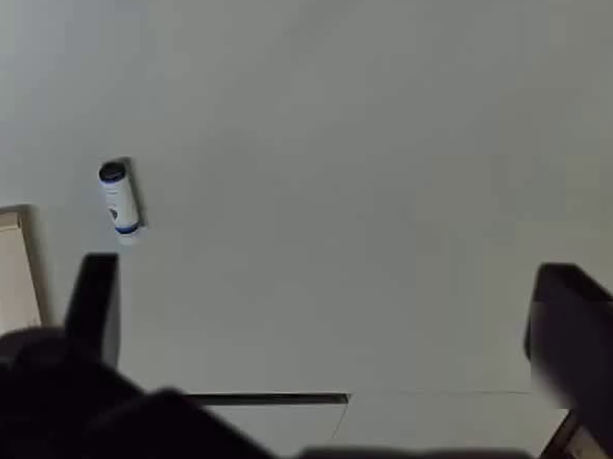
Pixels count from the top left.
Measure the off-white table near column 349, row 82 to the blue-banded bottle near column 119, row 198, straight line.
=> About 230 mm.
What is the distance between the camera and the off-white table near column 349, row 82?
=> About 696 mm.
Is the spot at column 90, row 228 further away from the camera than the spot at column 351, row 331? Write 1 for yes and 0 for no.
=> 0
What's the z-distance of the blue-banded bottle near column 119, row 198 from the camera?
=> About 663 mm.
